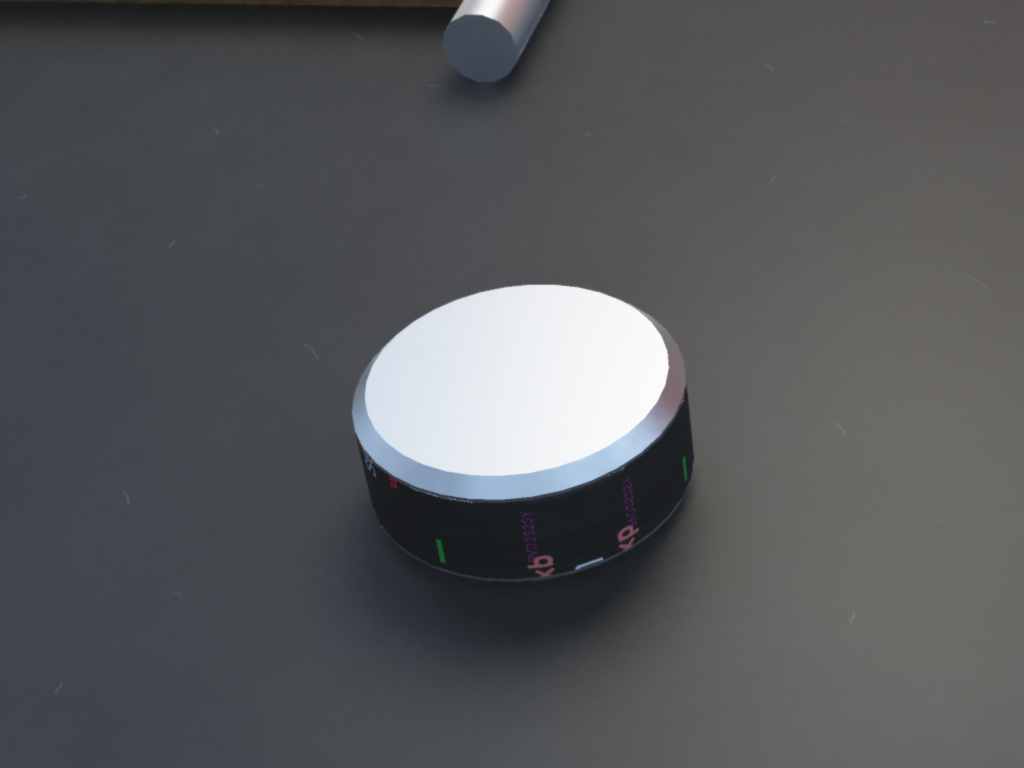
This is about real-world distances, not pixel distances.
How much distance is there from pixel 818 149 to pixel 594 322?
150mm

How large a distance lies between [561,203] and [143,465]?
0.16 metres

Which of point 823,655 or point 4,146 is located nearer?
point 823,655

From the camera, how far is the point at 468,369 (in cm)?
49.9

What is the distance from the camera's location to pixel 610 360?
0.49 meters

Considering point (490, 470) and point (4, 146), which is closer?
point (490, 470)

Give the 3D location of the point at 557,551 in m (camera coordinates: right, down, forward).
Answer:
(0.011, 0.040, 0.475)

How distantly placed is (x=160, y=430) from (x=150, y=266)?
85mm

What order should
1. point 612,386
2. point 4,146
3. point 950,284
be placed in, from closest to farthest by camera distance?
point 612,386 → point 950,284 → point 4,146

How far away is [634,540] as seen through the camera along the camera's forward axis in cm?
48.3

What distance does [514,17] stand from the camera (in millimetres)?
676

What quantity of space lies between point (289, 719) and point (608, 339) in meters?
0.12

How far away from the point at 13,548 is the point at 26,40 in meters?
0.30

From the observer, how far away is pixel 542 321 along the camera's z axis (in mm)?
511

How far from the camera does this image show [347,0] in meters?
0.73

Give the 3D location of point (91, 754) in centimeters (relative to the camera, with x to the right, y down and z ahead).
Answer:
(-9.8, 8.7, 46.0)

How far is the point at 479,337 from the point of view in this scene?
50.9cm

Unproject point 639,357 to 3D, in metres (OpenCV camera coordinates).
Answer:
(0.032, -0.007, 0.493)

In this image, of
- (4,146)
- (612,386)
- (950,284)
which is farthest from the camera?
(4,146)

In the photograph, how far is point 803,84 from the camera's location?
0.66m

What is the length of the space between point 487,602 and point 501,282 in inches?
5.34

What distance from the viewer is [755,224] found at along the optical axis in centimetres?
59.4
